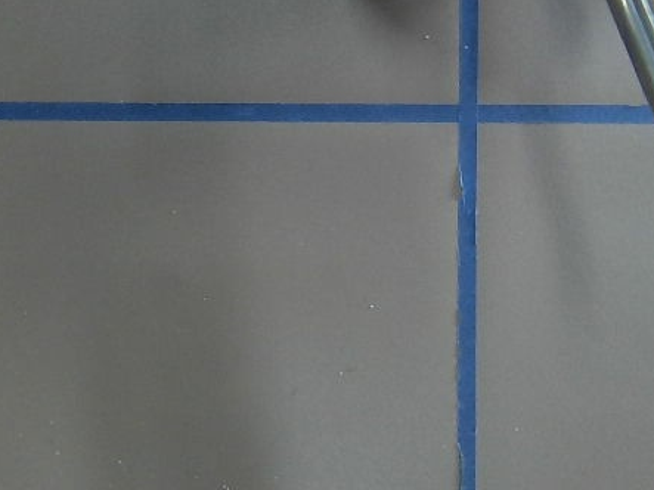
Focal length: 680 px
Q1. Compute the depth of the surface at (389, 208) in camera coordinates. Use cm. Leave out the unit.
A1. 36.8

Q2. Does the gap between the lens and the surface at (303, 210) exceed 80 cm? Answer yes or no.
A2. No.

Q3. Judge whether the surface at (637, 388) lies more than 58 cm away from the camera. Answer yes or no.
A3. No.

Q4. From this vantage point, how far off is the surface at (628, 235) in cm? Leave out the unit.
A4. 37.3

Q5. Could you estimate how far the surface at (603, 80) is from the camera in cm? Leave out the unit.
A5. 37.0

